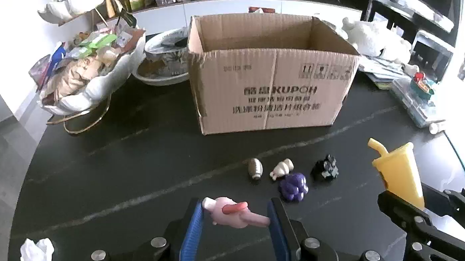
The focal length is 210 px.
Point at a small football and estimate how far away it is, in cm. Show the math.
Location: (255, 168)
Edge pixels: (254, 158), (256, 180)
Span in the image = sqrt((256 - 254)**2 + (180 - 158)**2) = 22 px
Physical span ~ 3.2 cm
Distance from the camera = focal length * physical span / span in the image = 210 * 3.2 / 22 = 30.5 cm
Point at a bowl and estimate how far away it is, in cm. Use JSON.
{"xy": [162, 59], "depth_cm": 39.0}
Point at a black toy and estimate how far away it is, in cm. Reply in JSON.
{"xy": [325, 168], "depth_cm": 27.4}
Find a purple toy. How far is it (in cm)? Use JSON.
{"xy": [293, 187], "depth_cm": 25.7}
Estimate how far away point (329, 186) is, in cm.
27.6
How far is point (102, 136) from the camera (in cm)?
34.6
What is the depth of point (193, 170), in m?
0.30
